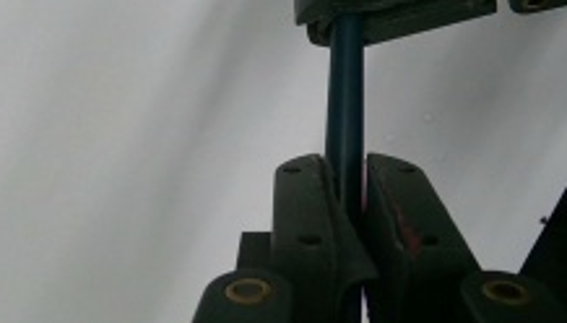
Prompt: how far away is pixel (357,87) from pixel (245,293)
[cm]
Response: They're about 4.6 cm apart.

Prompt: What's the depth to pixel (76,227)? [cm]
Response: Its depth is about 19.8 cm.

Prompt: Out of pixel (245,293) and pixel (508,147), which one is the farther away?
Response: Probably pixel (508,147).

